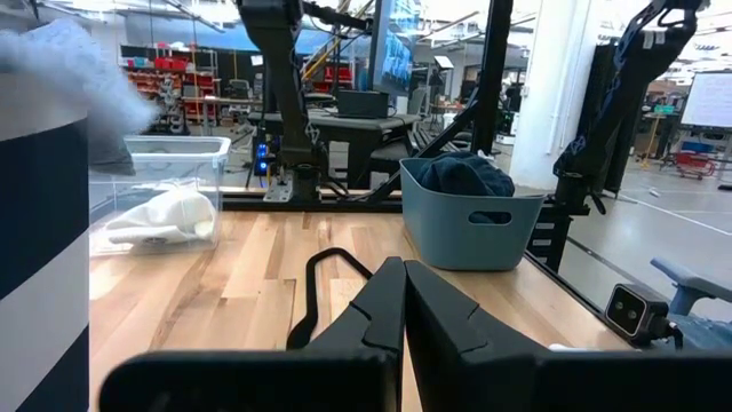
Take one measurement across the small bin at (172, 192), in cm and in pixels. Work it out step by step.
Real span ≈ 20.0 cm
Opposite edges: (159, 136), (159, 252)
Apparent span = 252 - 136 = 116 px
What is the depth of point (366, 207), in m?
0.828
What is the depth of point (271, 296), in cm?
48.9
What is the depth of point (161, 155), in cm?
55.1
